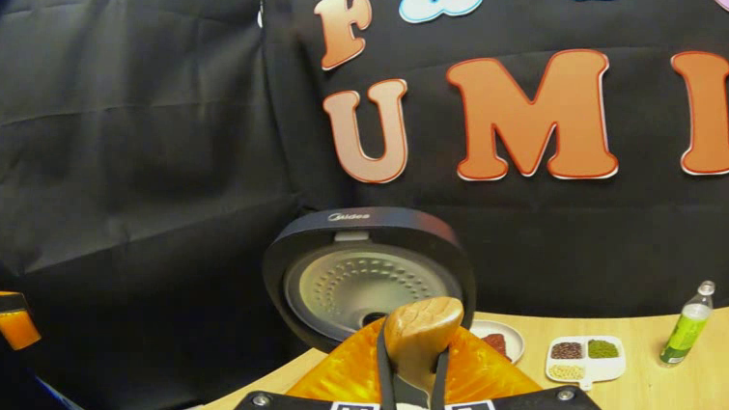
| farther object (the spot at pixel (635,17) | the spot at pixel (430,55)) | the spot at pixel (430,55) |
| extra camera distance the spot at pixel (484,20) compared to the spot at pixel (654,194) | 13.3 cm |
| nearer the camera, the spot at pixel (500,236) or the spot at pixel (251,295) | the spot at pixel (500,236) |
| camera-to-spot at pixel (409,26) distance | 69.4 cm |
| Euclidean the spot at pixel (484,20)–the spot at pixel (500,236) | 61.1 cm |
